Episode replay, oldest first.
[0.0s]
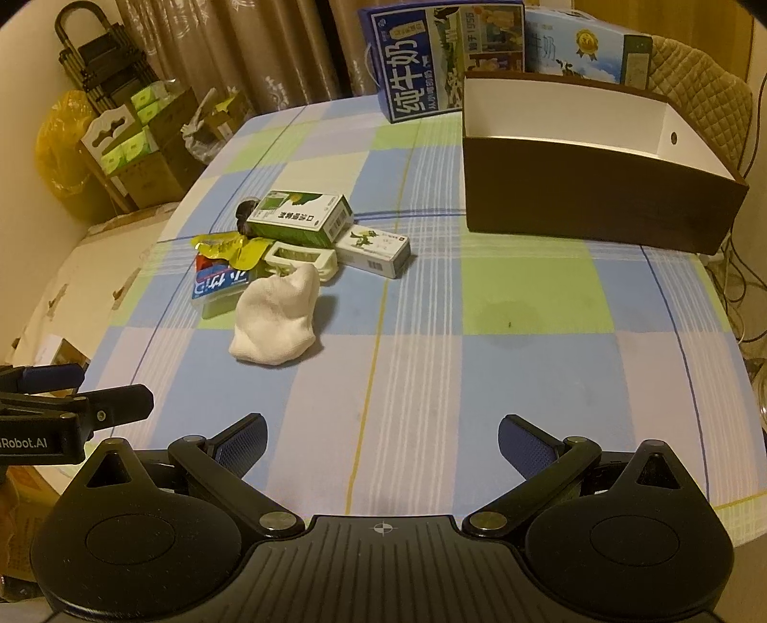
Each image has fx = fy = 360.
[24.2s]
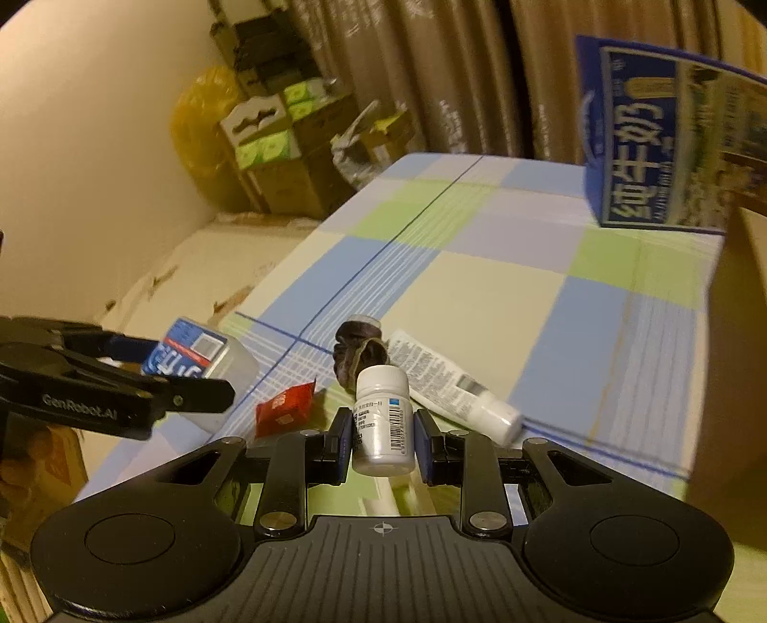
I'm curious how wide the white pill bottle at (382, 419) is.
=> Around 0.9 inches.
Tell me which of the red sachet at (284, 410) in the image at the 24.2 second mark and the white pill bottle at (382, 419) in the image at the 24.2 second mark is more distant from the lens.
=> The red sachet.
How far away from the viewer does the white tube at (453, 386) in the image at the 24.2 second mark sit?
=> Around 10.3 inches.
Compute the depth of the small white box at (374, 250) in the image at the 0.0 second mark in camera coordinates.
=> Around 14.1 inches.
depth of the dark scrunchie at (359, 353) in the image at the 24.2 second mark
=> Around 10.7 inches.
